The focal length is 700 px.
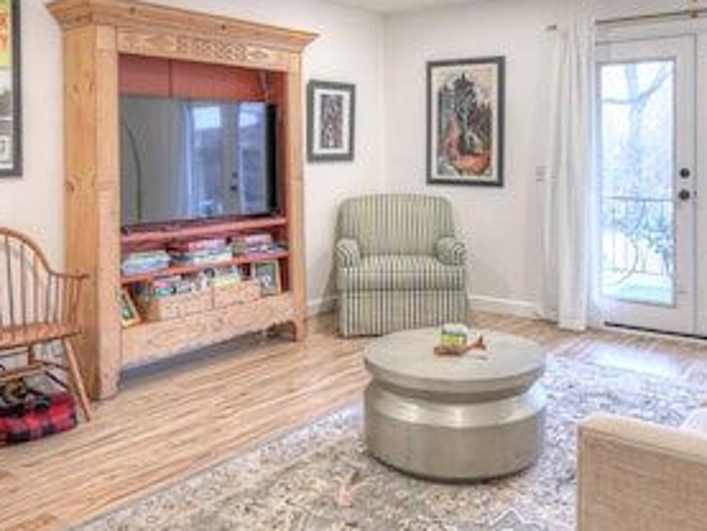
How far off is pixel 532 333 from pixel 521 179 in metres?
1.18

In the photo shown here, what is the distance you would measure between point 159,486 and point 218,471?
23 cm

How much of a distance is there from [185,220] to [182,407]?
1.17m

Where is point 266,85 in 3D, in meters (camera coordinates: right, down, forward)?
(-0.59, -1.27, 4.73)

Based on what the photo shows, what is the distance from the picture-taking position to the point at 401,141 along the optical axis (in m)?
5.88

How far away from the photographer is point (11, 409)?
10.9ft

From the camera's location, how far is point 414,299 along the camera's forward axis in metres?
4.95

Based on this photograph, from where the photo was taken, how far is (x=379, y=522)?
8.49ft

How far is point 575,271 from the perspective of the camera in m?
4.98

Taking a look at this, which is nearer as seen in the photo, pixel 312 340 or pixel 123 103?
pixel 123 103

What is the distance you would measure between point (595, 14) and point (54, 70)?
3.57 m

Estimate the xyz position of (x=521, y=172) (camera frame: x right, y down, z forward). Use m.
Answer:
(1.32, -0.75, 5.29)

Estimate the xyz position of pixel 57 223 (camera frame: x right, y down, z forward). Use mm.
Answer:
(-1611, -263, 3933)

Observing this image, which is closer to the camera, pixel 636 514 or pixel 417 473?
pixel 636 514

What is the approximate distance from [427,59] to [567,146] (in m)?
1.46

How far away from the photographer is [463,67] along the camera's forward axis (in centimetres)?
540

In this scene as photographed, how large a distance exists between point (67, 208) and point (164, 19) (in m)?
1.17

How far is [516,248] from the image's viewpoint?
5.41m

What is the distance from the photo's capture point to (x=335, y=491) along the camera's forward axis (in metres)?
2.80

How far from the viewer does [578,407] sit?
358 cm

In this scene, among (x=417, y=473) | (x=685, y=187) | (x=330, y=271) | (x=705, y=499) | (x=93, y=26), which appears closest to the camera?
(x=705, y=499)

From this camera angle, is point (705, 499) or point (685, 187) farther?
point (685, 187)

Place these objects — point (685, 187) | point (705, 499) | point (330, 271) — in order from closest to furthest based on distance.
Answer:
point (705, 499), point (685, 187), point (330, 271)
